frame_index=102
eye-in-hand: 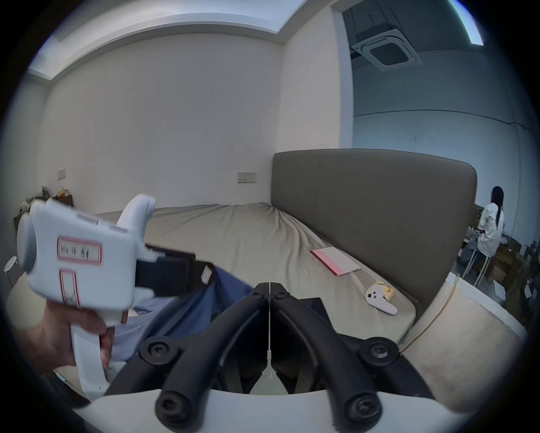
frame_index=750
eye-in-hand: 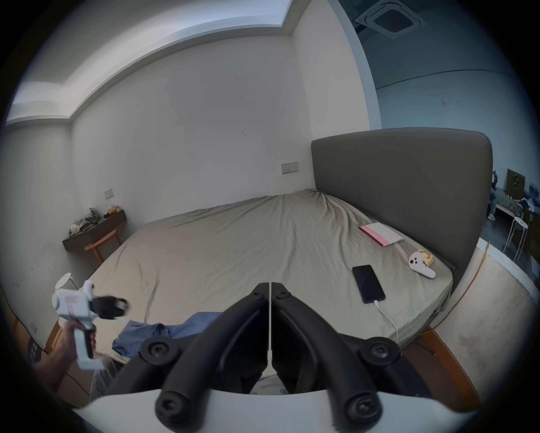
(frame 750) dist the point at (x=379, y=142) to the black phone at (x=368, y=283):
26 inches
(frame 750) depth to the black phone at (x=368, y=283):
17 inches
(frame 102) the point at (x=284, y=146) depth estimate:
53 inches
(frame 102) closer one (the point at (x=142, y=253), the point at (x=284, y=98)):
the point at (x=142, y=253)
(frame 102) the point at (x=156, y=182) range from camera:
46 inches
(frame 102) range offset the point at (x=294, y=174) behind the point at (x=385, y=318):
30 inches
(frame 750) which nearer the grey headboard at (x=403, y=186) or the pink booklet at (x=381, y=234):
the grey headboard
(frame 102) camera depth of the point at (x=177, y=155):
46 inches
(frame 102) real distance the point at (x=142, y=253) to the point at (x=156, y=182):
56 inches
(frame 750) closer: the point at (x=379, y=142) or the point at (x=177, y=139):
the point at (x=379, y=142)
